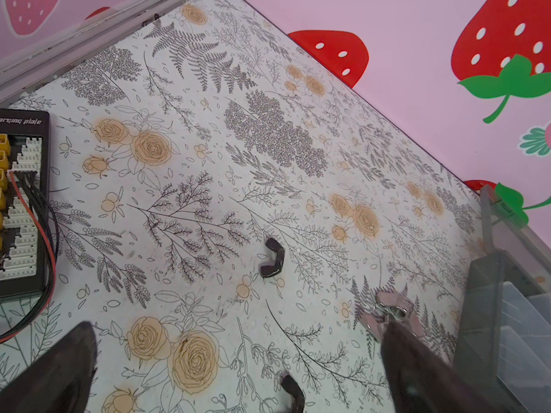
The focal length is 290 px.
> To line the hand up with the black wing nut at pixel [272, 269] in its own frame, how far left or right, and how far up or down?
right by 0.033 metres, down by 0.118 metres
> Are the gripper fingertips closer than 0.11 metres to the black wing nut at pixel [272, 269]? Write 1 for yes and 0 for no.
0
